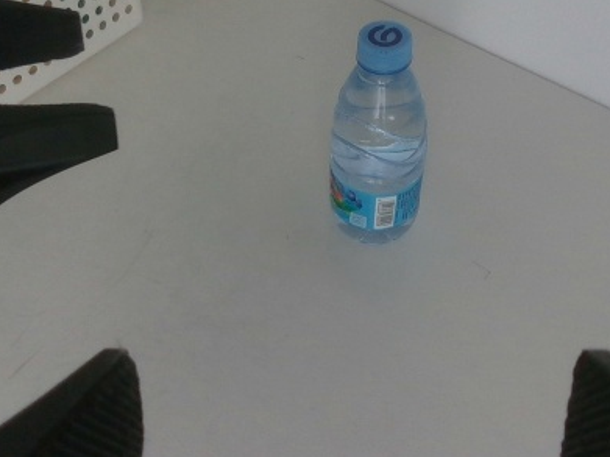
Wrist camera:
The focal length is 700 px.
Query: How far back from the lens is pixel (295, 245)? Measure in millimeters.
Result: 522 mm
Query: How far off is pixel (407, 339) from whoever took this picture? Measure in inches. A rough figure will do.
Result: 19 in
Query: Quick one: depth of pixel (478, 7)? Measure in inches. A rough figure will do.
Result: 25 in
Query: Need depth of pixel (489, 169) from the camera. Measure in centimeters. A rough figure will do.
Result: 56 cm
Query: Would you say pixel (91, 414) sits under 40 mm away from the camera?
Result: no
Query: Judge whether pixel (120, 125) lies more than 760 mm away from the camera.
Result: no
